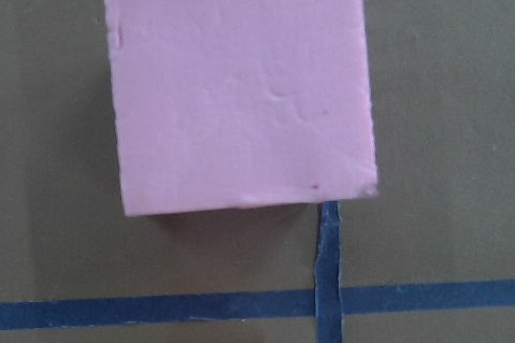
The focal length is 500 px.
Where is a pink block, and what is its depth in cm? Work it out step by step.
Location: (239, 54)
Endpoints: (113, 92), (367, 72)
Size in the image = √((367 - 113)² + (92 - 72)²) = 255 px
Physical size ≈ 6.1 cm
Depth = focal length × physical size / size in the image = 500 × 6.1 / 255 = 12.0 cm
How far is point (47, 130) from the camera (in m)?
0.18
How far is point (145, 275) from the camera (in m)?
0.18
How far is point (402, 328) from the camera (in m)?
0.18
